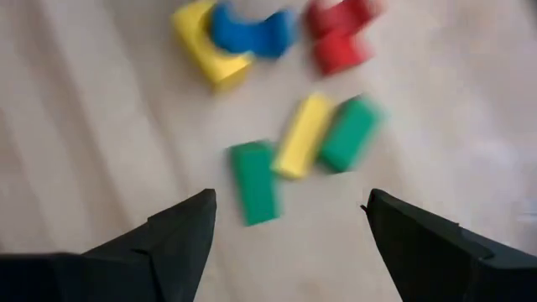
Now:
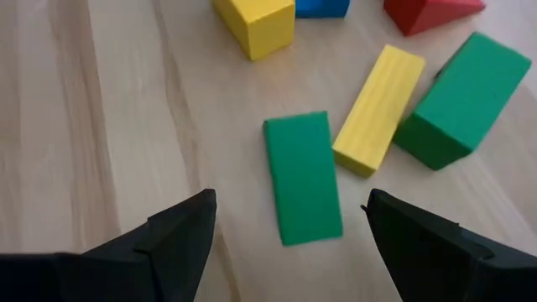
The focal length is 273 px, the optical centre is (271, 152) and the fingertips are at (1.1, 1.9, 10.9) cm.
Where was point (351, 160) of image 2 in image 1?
[288, 172]
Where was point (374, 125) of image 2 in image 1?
[300, 149]
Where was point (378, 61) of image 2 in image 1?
[305, 108]
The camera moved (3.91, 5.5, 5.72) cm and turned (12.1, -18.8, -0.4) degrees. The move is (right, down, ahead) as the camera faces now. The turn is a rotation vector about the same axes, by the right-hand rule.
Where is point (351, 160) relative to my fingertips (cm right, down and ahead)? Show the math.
In image 1: (288, 172)
Lens distortion: small
Corrected for the turn = (288, 172) rotated by (-12.1, 18.8, 0.4) degrees = (386, 237)
Parallax in y = 237 − 160 = 77 px
Pixels from centre = 237 − 152 = 85 px
Depth = (focal length × move down − pixels from centre × move ahead) / parallax = (273 × 5.5 − 85 × 5.72) / 77 = (1501.5 − 486.2) / 77 = 1015.3 / 77 = 13.2 cm
Right of the camera = (x − centre x) × depth / focal length = (351 − 271) × 13.2 / 273 = 3.9 cm
Down from the camera = (y − centre y) × depth / focal length = (160 − 152) × 13.2 / 273 = 0.4 cm
From the fingertips = (right, down, depth) − fingertips = (3.9, 0.4, 13.2) − (1.1, 1.9, 10.9) = (2.8, -1.5, 2.3) cm
Would closing now pinch that exact spot? no
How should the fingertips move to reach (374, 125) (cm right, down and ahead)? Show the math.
In image 1: (300, 149)
Lens distortion: small
Corrected for the turn = (300, 149) rotated by (-12.1, 18.8, 0.4) degrees = (399, 211)
Parallax in y = 211 − 125 = 86 px
Pixels from centre = 211 − 152 = 59 px
Depth = (focal length × move down − pixels from centre × move ahead) / parallax = (273 × 5.5 − 59 × 5.72) / 86 = (1501.5 − 337.48) / 86 = 1164.02 / 86 = 13.5 cm
Right of the camera = (x − centre x) × depth / focal length = (374 − 271) × 13.5 / 273 = 5.1 cm
Down from the camera = (y − centre y) × depth / focal length = (125 − 152) × 13.5 / 273 = -1.3 cm
From the fingertips = (right, down, depth) − fingertips = (5.1, -1.3, 13.5) − (1.1, 1.9, 10.9) = (4.0, -3.2, 2.6) cm
Would closing now pinch that exact spot? no
